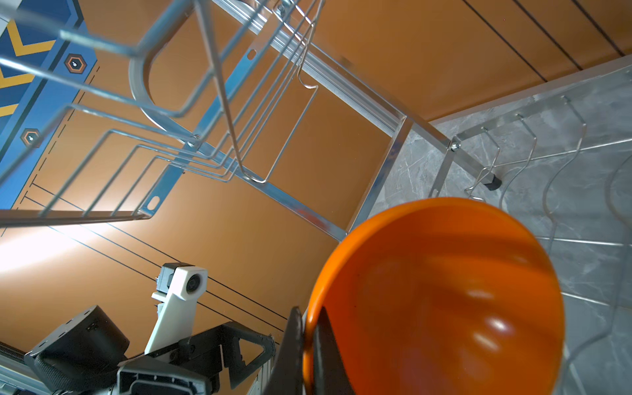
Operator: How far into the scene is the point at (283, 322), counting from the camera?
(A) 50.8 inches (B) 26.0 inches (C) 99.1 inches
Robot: B
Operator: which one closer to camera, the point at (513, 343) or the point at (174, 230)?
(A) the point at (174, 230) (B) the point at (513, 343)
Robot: B
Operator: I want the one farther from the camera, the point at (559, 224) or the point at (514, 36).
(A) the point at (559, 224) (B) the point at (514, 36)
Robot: B
